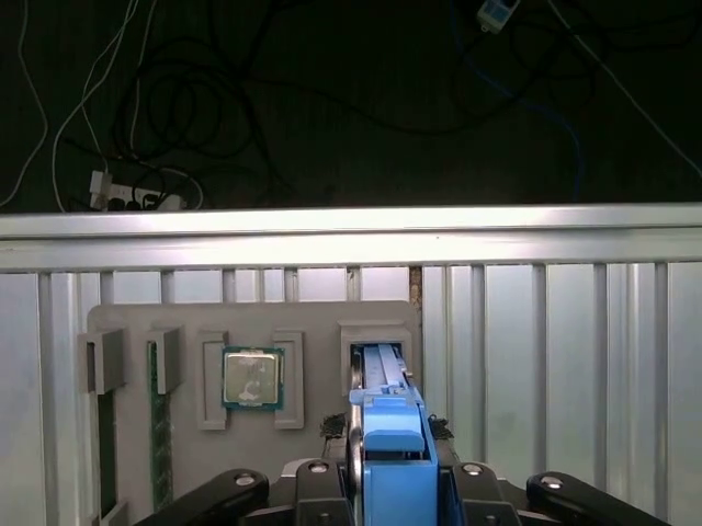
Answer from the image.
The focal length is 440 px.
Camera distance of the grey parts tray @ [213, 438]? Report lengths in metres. about 0.268 m
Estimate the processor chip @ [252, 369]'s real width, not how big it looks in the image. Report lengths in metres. about 0.034 m
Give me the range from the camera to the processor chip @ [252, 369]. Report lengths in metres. about 0.255 m
